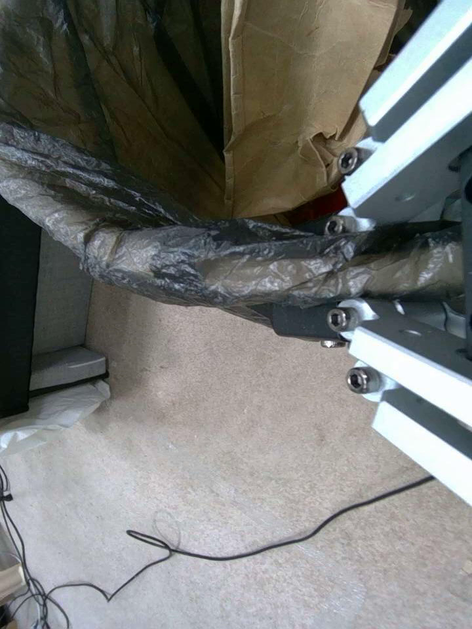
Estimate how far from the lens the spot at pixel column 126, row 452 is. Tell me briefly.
82.9 cm or so.

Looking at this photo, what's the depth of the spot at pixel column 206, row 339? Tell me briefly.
Close to 64.8 cm.

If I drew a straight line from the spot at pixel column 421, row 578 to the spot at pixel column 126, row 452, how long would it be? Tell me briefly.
My estimate is 54.9 cm.

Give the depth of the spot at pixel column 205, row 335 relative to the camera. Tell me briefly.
About 64.9 cm from the camera.

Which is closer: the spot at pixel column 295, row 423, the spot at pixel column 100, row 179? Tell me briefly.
The spot at pixel column 100, row 179 is the nearer one.

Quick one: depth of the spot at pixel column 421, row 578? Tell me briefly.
Estimated at 49.5 cm.

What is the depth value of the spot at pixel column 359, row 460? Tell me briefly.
Looks like 51.8 cm.

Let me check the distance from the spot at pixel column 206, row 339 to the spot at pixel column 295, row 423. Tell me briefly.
The distance is about 20.7 cm.

